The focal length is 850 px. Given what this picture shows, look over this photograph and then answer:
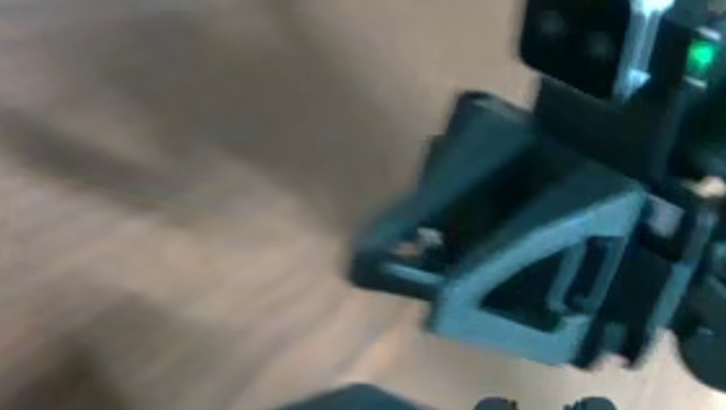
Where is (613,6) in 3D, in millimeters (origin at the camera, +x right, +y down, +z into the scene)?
(74, -59, 240)

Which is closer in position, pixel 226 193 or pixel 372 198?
pixel 226 193

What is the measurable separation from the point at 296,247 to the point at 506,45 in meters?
0.439

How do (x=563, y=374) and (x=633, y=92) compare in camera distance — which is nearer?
(x=633, y=92)

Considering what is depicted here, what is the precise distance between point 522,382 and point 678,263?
29.6 centimetres

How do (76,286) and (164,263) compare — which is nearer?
(76,286)

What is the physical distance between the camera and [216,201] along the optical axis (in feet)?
1.224

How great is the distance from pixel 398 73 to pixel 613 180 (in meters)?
0.310

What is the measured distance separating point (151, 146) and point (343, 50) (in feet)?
0.608

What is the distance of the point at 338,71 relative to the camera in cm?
49.5

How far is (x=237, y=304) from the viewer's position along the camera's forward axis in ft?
1.191

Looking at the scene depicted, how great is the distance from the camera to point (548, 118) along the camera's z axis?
280 mm

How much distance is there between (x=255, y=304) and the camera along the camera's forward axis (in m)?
0.372

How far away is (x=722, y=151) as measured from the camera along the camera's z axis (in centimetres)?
31.5

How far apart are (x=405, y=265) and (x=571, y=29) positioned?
0.088 meters

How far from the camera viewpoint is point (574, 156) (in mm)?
276

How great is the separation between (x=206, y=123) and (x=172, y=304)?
8.7 centimetres

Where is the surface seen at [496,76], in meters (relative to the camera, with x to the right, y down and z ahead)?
(0.116, -0.111, 0.720)

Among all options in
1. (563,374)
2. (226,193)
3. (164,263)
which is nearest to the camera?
(164,263)

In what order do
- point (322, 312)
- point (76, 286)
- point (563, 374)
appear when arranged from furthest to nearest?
point (563, 374)
point (322, 312)
point (76, 286)

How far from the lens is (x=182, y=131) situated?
0.372 m

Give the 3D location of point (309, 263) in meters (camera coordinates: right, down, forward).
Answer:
(-0.022, 0.027, 0.412)

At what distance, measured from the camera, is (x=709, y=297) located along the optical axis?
0.319m
